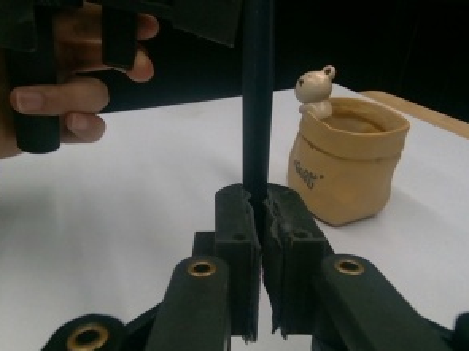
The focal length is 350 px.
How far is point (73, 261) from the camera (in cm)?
23.0
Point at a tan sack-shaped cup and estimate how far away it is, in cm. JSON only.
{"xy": [348, 143], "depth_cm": 22.6}
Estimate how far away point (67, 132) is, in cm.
21.5
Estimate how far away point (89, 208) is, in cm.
28.0
